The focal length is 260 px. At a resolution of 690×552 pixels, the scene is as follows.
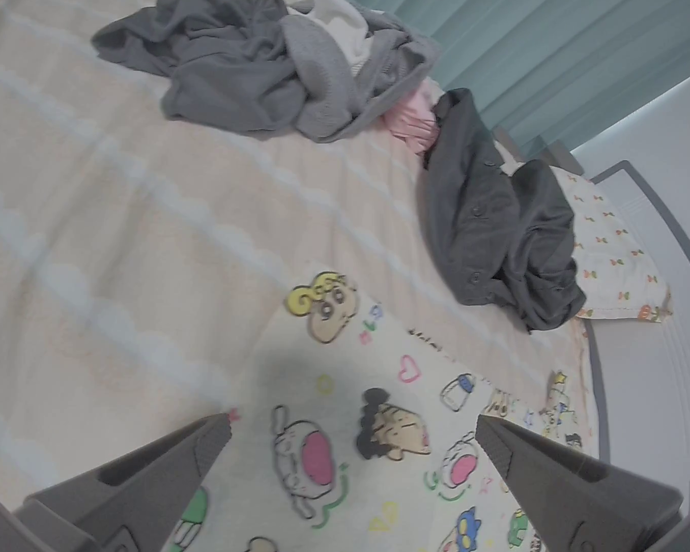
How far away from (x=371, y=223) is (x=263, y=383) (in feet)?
0.542

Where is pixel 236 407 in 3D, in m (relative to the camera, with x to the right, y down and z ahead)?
(-0.054, 0.064, 0.115)

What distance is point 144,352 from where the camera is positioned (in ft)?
0.344

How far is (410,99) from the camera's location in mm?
314

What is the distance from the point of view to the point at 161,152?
14.9 cm

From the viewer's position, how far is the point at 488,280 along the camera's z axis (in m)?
0.251

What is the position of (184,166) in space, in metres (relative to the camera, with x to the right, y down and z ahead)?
(-0.107, -0.074, 0.156)

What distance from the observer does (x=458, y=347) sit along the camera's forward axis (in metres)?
0.234

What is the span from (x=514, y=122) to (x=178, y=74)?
1.531 m

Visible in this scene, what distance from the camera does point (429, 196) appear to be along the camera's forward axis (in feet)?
0.902

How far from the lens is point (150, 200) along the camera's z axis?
134 mm

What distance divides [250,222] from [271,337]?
78 millimetres

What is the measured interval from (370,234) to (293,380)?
142 millimetres

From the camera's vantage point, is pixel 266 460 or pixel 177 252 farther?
pixel 177 252

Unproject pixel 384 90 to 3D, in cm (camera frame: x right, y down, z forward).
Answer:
(4.5, -21.8, 27.2)

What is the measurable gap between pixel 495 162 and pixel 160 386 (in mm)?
365

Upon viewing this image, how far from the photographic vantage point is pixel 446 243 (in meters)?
0.257

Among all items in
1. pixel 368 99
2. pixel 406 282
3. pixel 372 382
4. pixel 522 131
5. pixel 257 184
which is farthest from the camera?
pixel 522 131

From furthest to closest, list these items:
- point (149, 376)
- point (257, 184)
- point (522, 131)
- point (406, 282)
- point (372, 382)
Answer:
point (522, 131) > point (406, 282) > point (257, 184) > point (372, 382) > point (149, 376)

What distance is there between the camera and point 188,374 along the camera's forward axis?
0.367 feet

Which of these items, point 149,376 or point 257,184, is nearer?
point 149,376

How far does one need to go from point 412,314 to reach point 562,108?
61.09 inches
